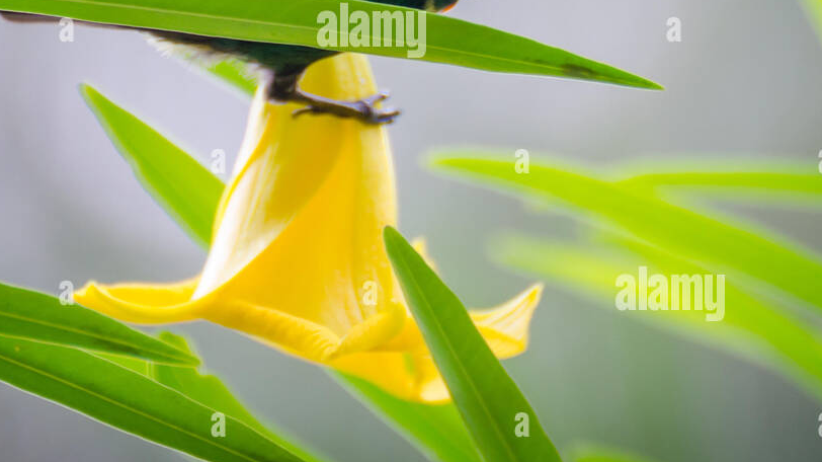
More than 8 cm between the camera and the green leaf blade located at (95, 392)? yes
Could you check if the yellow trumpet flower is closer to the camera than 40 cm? yes
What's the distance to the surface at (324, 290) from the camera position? 17.1 cm
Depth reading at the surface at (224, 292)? 17.0 cm
